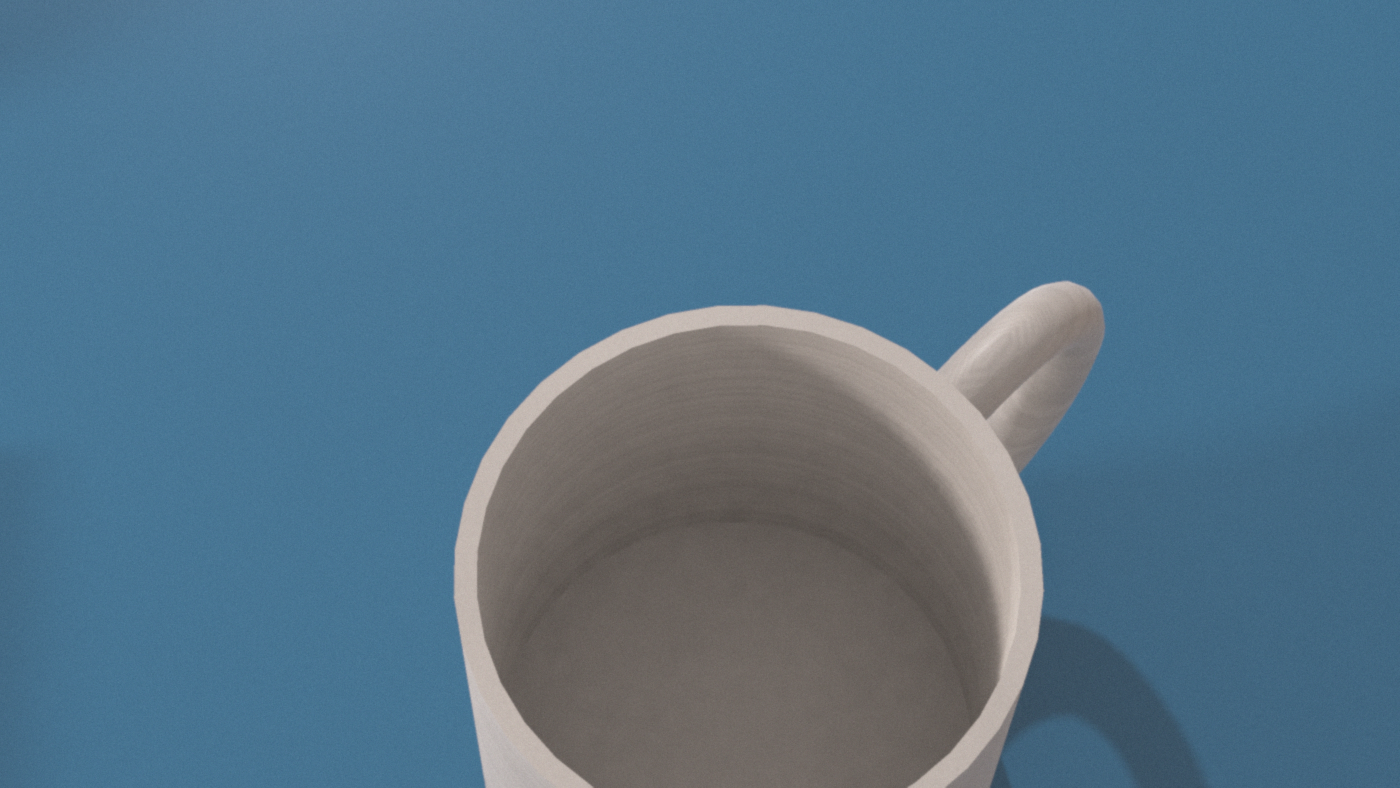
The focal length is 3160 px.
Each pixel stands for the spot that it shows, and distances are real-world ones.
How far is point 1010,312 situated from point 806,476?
0.162 ft

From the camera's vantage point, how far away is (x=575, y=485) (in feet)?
1.522

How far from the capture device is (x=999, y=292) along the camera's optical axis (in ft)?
1.721

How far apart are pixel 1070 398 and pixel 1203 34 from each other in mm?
95

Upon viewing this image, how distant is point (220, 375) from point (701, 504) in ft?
0.276

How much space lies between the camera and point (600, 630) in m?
0.495

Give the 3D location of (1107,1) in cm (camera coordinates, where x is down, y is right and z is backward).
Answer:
(-6.8, 7.1, -54.8)

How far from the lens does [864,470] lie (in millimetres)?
470

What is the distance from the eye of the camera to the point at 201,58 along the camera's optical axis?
54.1 cm

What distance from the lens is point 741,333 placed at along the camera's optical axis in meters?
0.438

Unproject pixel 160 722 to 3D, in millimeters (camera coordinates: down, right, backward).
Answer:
(51, -84, -492)

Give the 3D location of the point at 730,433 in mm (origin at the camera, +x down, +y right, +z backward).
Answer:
(6, 5, -470)

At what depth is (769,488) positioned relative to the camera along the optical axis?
1.604 feet

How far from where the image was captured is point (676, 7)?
1.792 ft

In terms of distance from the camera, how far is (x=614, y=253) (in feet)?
1.728

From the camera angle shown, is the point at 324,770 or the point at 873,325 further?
the point at 873,325

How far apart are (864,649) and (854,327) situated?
76 mm

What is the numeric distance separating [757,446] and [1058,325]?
5.2cm
